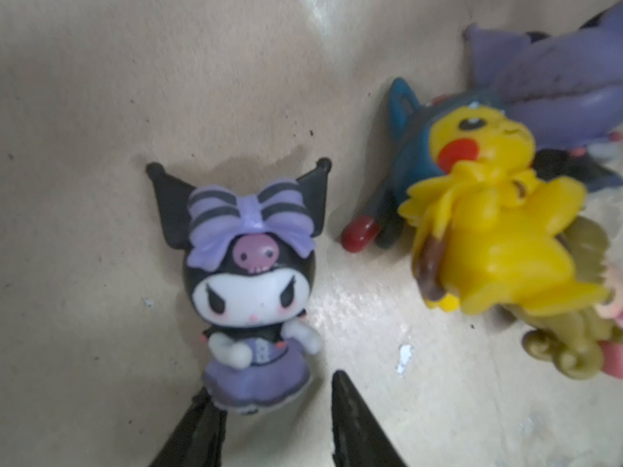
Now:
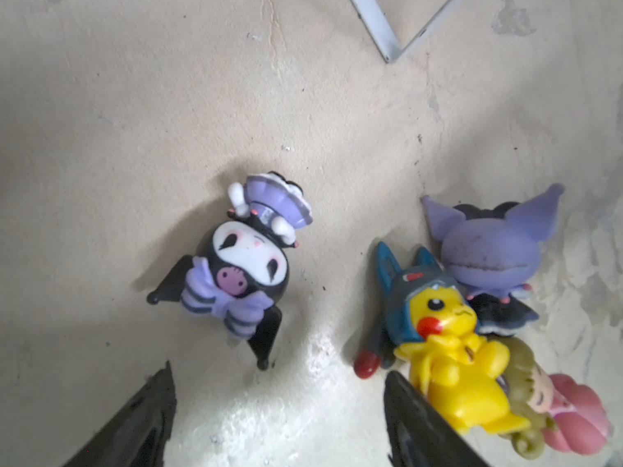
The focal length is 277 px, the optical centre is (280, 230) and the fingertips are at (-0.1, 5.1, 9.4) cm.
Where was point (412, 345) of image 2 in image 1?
[428, 182]
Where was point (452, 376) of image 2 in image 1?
[488, 214]
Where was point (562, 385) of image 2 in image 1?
out of view
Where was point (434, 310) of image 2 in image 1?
[469, 130]
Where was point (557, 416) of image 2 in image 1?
out of view
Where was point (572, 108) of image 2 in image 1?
out of view
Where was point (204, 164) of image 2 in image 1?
out of view
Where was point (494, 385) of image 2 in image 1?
[552, 242]
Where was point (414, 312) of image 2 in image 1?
[437, 139]
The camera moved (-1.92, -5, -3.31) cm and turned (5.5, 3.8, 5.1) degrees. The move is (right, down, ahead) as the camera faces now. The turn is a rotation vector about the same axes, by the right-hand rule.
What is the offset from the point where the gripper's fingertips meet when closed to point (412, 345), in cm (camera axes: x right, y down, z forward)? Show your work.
Same point in image 1: (428, 182)
Lens distortion: small
With the camera's turn undone = (428, 182) rotated by (-5.5, -3.8, -5.1) degrees = (400, 199)
Disparity in y = 199 - 345 = -146 px
Pixels from centre = 199 - 230 = -31 px
Depth = (focal length × move down - pixels from centre × move ahead) / disparity = (277 × (-5) - (-31) × (-3.31)) / (-146) = (-1385 - 102.61) / (-146) = -1487.61 / (-146) = 10.2 cm
Right of the camera ≈ 4.9 cm
Down from the camera ≈ 4.0 cm
Offset = (right, down, depth) - fingertips = (4.9, 4.0, 10.2) - (-0.1, 5.1, 9.4) = (5.0, -1.1, 0.8) cm
Would closing now pinch that exact spot? maybe
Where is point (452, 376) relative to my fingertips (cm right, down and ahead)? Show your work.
Same point in image 1: (488, 214)
Lens distortion: small
With the camera's turn undone = (488, 214) rotated by (-5.5, -3.8, -5.1) degrees = (459, 224)
Disparity in y = 224 - 376 = -152 px
Pixels from centre = 224 - 230 = -6 px
Depth = (focal length × move down - pixels from centre × move ahead) / disparity = (277 × (-5) - (-6) × (-3.31)) / (-152) = (-1385 - 19.86) / (-152) = -1404.86 / (-152) = 9.2 cm
Right of the camera ≈ 5.8 cm
Down from the camera ≈ 4.6 cm
Offset = (right, down, depth) - fingertips = (5.8, 4.6, 9.2) - (-0.1, 5.1, 9.4) = (5.9, -0.5, -0.2) cm
Would closing now pinch that exact spot? no
